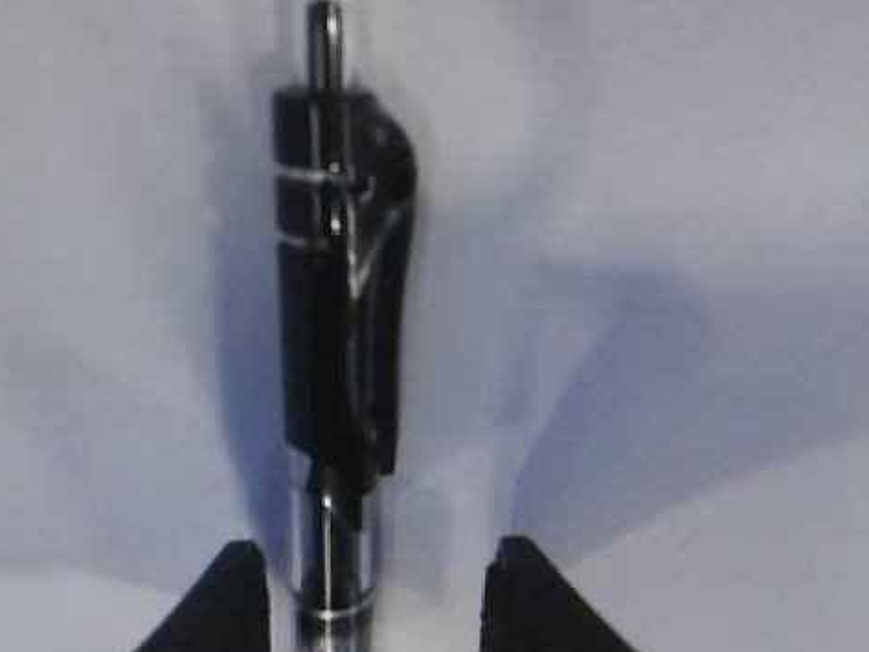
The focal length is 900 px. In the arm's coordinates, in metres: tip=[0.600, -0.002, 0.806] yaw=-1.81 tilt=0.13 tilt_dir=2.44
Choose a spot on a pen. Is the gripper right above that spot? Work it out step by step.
Pen: at (337, 393)
Going straight down, the gripper lands at: (371, 564)
Gap right in the image ≈ -0.005 m
Gap up in the image ≈ 0.025 m
Image right, in the arm's axes = (cos(yaw), sin(yaw)) = (cos(-1.81), sin(-1.81)) = (-0.237, -0.972)
Image up, in the arm's axes = (-sin(yaw), cos(yaw)) = (0.972, -0.237)
Move = gap right × image right + gap up × image up = -0.005 × (-0.237, -0.972) + 0.025 × (0.972, -0.237) = (0.025, -0.001) m
Goal = tip + move = (0.600, -0.002) + (0.025, -0.001) = (0.625, -0.003) m
Length of the move = √(0.025² + (-0.001)²) = 0.025 m
Lined up (within 0.02 m)? 0.025 ≥ 0.02, so no
